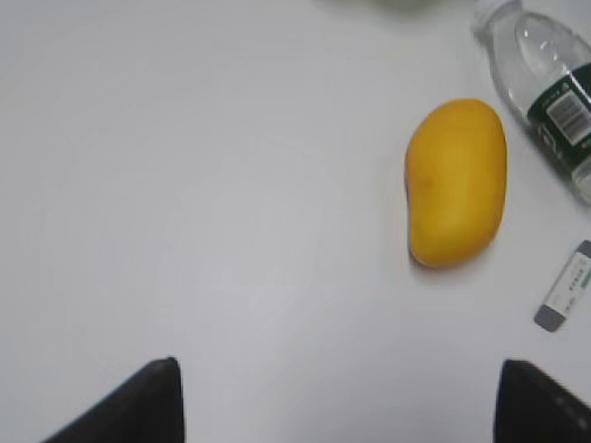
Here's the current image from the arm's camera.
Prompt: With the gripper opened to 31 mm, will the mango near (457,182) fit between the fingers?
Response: no

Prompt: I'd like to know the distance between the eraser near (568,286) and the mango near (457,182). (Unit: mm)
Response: 101 mm

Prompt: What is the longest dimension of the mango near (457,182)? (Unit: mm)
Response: 109 mm

